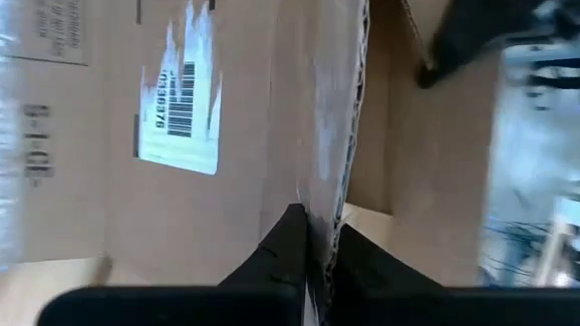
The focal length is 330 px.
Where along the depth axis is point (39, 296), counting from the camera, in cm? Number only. 22.3
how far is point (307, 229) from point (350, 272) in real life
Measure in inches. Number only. 0.9
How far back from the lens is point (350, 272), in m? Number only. 0.066
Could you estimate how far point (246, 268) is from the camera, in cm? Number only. 6.4
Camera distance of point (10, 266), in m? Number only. 0.210
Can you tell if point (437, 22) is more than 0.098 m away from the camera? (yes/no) Yes
